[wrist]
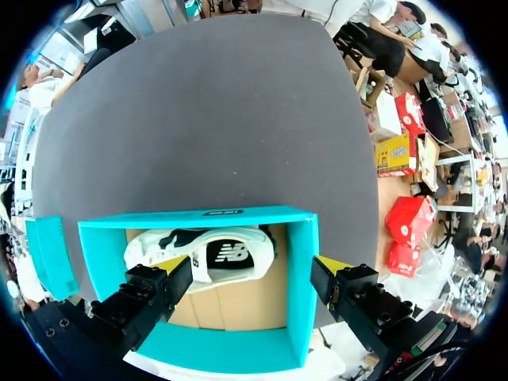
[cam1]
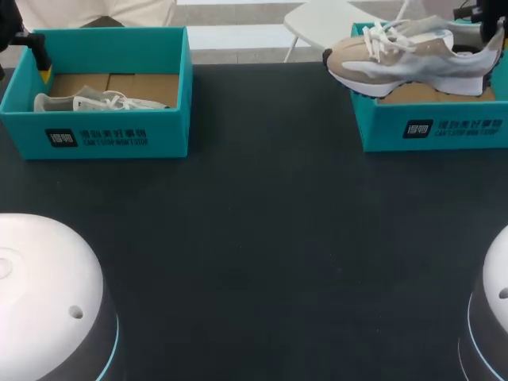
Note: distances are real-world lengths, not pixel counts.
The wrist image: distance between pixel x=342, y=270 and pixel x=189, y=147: 32 cm.
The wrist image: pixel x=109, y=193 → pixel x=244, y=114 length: 37 cm.
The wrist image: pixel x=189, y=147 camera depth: 31 cm.
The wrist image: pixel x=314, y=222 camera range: 17 cm.
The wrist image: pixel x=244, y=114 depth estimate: 31 cm.
